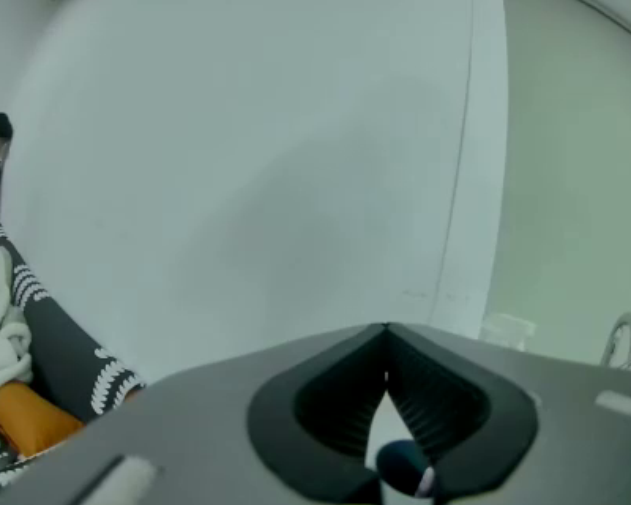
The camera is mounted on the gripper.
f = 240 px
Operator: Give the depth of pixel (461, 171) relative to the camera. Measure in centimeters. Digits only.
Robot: 36.1
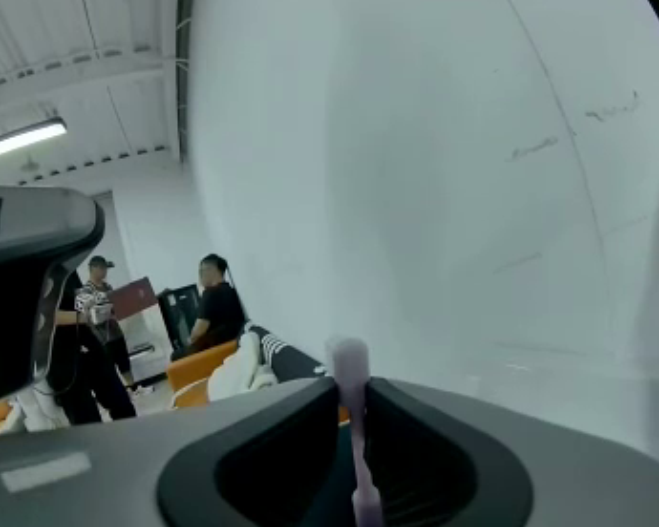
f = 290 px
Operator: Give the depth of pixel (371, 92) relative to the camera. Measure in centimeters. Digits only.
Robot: 35.9
